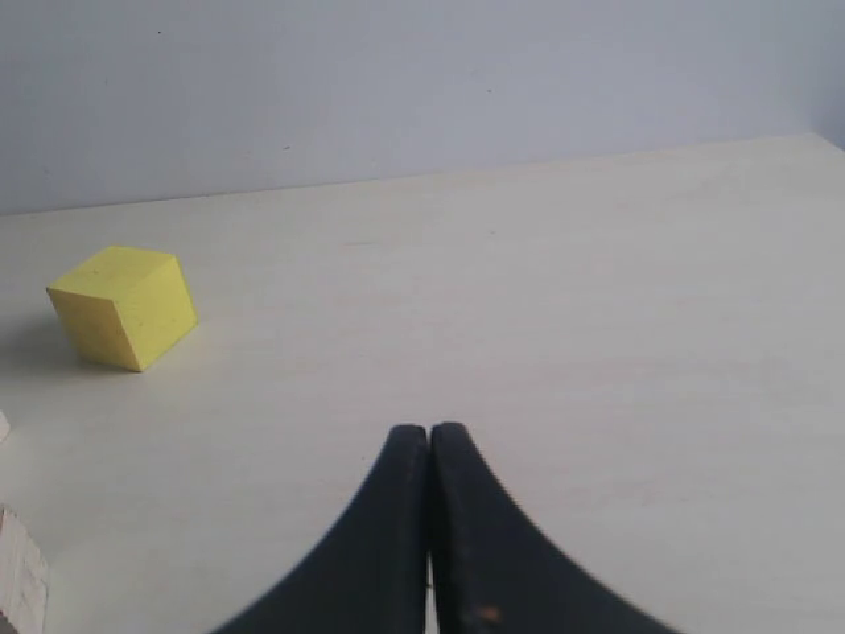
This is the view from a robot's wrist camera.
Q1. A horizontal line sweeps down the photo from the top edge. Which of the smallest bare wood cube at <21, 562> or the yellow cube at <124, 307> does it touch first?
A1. the yellow cube

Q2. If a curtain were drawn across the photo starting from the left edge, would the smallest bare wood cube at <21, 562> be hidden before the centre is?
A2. yes

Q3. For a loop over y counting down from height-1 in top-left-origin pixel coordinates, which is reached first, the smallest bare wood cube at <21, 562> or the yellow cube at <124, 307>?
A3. the smallest bare wood cube

